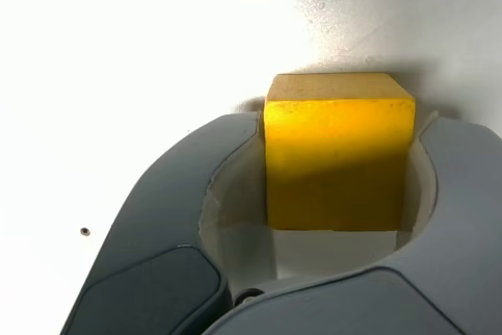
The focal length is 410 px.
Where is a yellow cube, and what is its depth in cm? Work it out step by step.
Location: (338, 128)
Endpoints: (266, 151), (406, 151)
Apparent size = 406 - 266 = 140 px
True size: about 3.6 cm
Depth = focal length * true size / apparent size = 410 * 3.6 / 140 = 10.5 cm
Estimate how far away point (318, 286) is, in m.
0.06
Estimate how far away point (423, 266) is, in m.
0.06
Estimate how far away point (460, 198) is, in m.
0.08
